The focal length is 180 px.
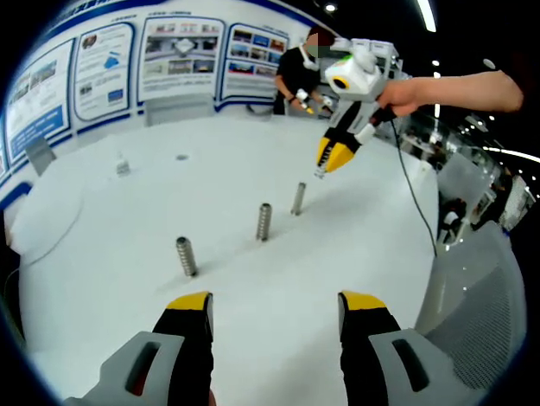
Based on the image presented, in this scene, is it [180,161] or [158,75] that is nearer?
[180,161]

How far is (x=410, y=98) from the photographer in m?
0.192

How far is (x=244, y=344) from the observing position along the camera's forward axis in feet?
0.442

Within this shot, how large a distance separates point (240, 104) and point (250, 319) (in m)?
2.485

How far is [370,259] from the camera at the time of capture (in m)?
0.241

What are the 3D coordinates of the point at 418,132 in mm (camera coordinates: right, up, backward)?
(4007, 1965, -3479)

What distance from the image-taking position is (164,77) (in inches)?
53.86

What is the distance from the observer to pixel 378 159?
28.65 inches

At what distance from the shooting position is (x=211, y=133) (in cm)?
65.6

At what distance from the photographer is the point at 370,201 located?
0.389 metres

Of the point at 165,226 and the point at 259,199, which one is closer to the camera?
the point at 165,226

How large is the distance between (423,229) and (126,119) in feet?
7.710

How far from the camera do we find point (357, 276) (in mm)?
214

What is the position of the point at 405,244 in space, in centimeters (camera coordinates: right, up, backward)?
(26.0, -7.8, -27.5)

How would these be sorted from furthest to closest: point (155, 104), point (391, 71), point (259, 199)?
point (391, 71) → point (155, 104) → point (259, 199)

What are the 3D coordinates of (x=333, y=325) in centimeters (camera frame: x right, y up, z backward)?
(6.8, -13.2, -15.7)

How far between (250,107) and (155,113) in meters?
0.548

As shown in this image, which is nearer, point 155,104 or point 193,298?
point 193,298

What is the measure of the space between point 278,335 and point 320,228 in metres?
0.185

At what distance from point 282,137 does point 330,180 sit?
359mm

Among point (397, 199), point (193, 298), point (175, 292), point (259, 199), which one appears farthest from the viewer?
point (397, 199)

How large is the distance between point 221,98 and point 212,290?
7.601 feet

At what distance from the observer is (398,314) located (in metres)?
0.162
